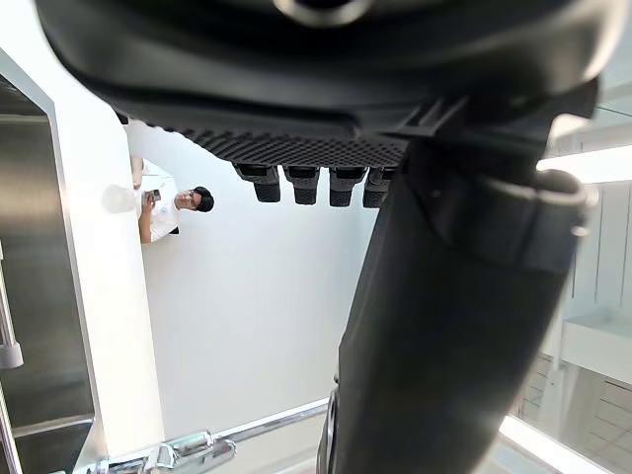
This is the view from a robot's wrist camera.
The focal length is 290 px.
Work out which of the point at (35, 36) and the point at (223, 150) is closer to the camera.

point at (223, 150)

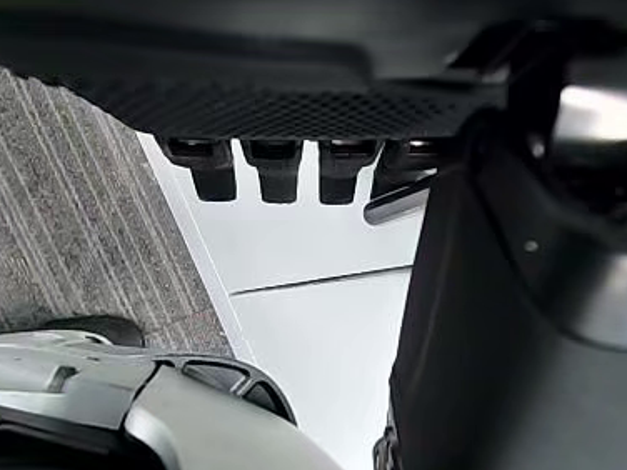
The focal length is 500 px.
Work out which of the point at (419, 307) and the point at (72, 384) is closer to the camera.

point at (419, 307)

